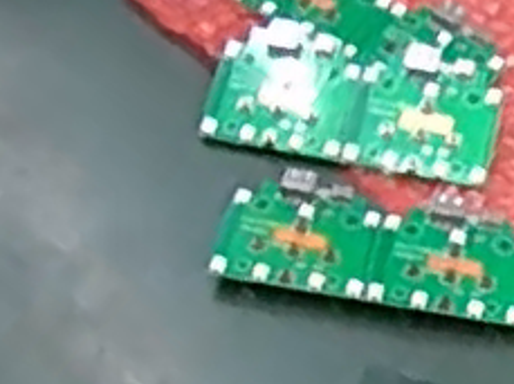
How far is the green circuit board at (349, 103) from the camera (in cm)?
54.6
